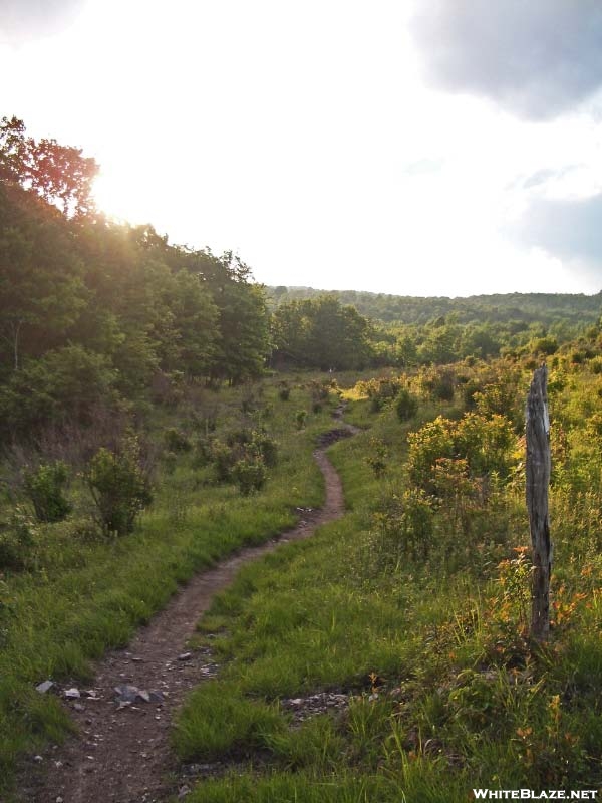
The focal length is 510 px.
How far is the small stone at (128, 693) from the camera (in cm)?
544.9
